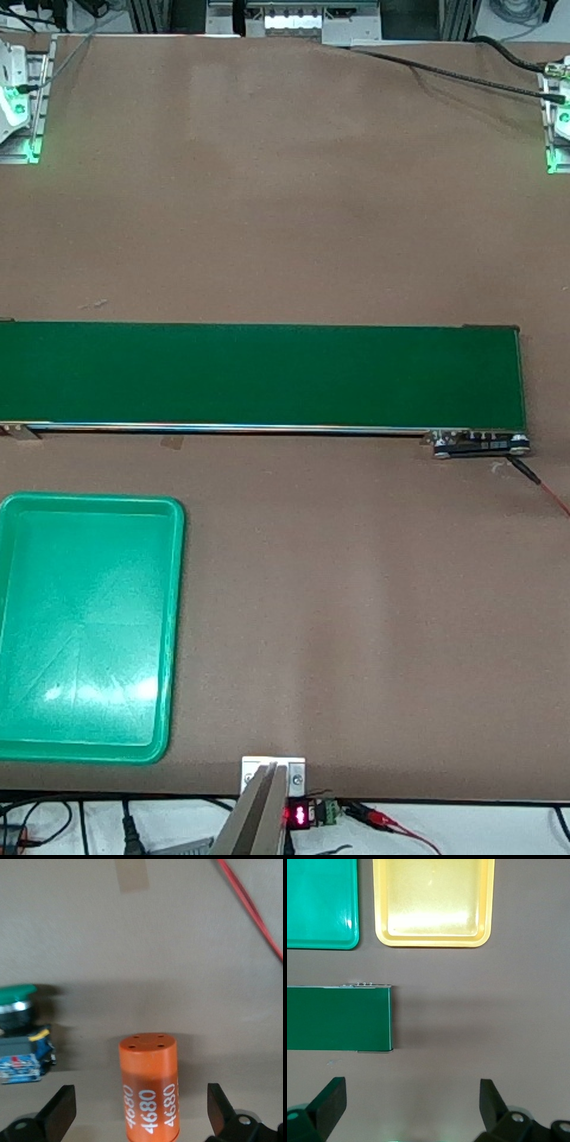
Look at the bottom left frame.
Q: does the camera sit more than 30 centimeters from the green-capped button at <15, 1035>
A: No.
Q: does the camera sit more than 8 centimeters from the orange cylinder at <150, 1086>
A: Yes.
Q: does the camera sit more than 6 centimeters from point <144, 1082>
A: Yes.
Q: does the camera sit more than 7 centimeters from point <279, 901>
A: Yes.
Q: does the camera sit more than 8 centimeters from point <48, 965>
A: Yes.
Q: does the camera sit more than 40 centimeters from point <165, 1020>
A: No.
